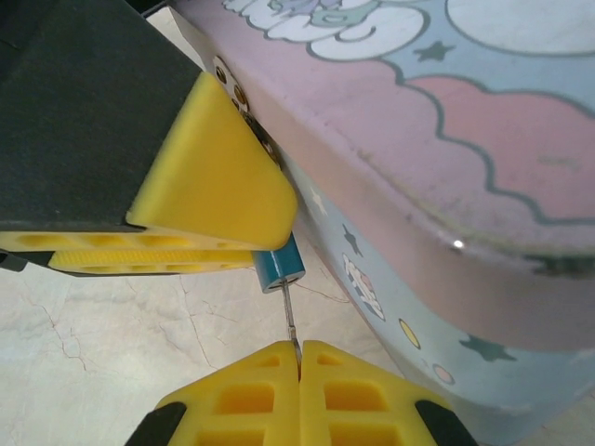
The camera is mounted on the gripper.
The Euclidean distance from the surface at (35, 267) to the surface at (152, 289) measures fourteen centimetres.
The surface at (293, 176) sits nine centimetres from the camera.
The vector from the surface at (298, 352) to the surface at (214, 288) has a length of twelve centimetres.
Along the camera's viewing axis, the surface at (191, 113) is seven centimetres out.
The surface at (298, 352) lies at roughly eight centimetres from the camera.
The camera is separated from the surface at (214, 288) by twenty centimetres.
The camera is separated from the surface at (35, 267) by twenty-eight centimetres.
